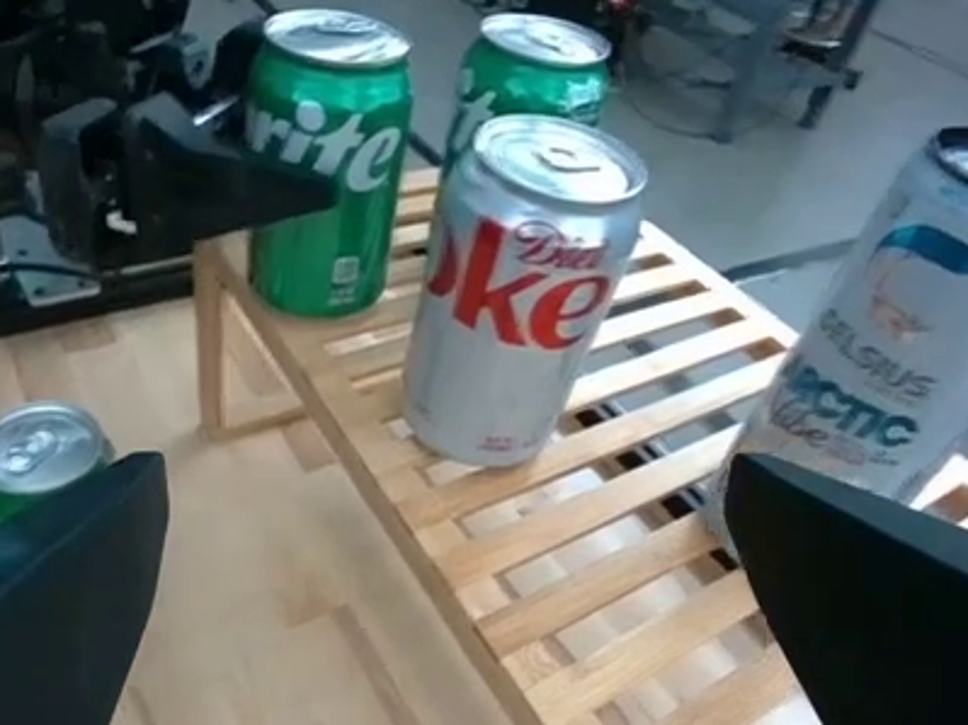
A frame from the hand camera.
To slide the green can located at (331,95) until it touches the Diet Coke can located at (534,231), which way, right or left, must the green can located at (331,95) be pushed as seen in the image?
right
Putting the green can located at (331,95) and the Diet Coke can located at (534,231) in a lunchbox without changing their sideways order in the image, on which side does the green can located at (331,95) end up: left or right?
left
